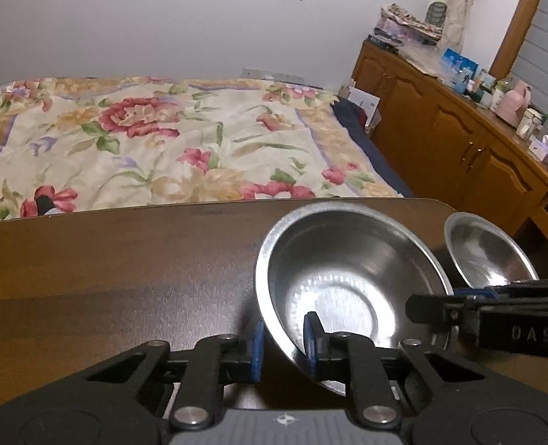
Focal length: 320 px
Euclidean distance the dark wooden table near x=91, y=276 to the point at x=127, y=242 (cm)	3.7
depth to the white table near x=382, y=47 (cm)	white table not visible
